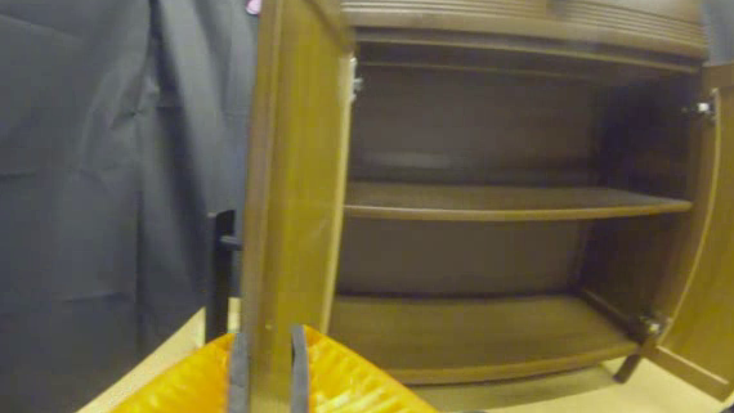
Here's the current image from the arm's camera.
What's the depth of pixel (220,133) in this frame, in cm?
Approximately 146.0 cm.

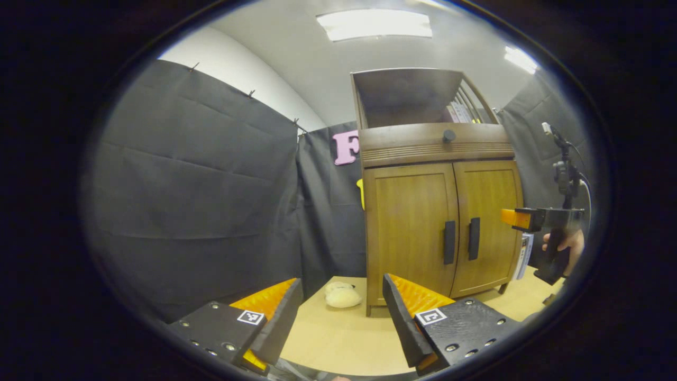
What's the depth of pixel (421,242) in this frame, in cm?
Approximately 43.3 cm.

